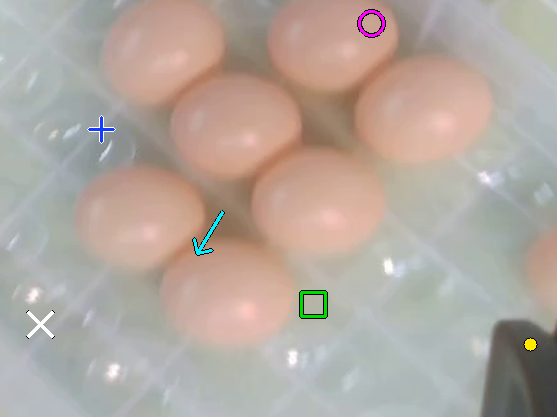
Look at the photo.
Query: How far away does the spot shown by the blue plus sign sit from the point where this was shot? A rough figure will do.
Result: Estimated at 361 millimetres.
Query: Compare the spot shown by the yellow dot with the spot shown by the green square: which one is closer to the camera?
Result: Should be the spot shown by the yellow dot.
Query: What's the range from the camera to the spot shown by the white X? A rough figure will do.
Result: I'd estimate 348 millimetres.
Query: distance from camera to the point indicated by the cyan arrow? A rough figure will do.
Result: The point indicated by the cyan arrow sits about 314 millimetres away.
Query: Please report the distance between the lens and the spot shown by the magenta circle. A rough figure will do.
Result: It's about 318 millimetres away.
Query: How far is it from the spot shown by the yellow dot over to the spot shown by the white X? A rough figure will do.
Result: Approximately 283 millimetres.
